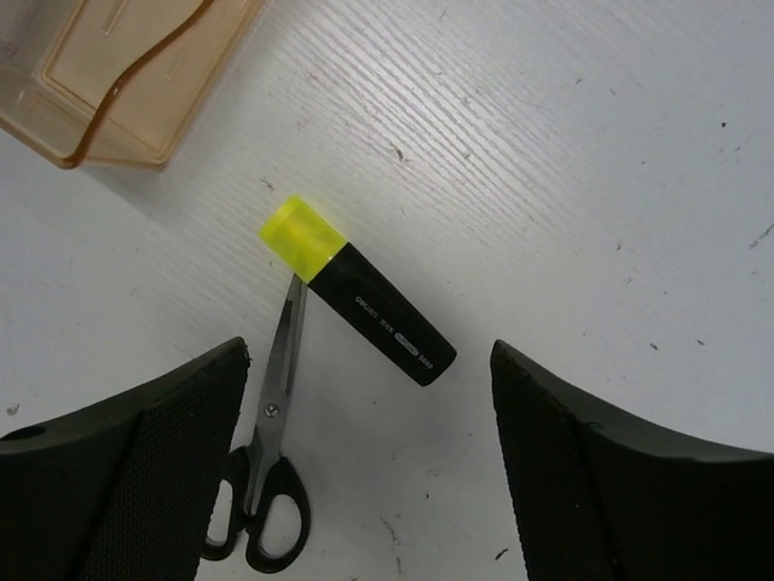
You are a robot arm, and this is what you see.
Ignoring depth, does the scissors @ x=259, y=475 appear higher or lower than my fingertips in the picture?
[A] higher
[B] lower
[B]
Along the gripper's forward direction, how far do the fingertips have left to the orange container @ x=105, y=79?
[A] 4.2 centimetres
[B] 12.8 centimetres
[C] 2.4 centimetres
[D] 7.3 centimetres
[B]
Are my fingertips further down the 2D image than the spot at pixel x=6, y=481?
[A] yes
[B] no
[B]
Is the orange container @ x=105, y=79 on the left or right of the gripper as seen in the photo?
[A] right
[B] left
[B]
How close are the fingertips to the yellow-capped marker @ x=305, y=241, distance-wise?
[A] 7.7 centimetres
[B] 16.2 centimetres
[A]
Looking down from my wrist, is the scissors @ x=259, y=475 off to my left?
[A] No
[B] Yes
[B]
